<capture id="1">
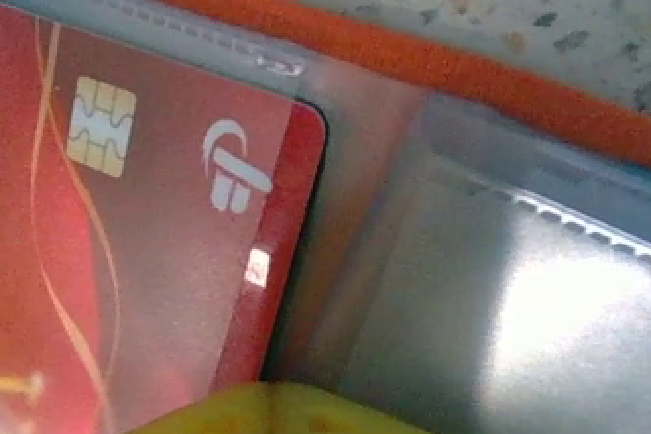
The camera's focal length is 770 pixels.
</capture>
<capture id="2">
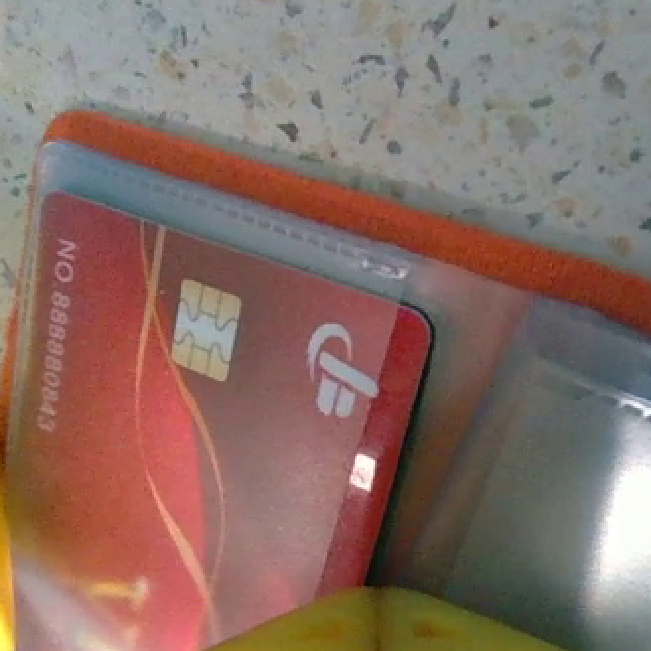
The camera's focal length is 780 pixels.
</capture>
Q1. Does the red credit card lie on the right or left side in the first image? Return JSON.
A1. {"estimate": "left"}

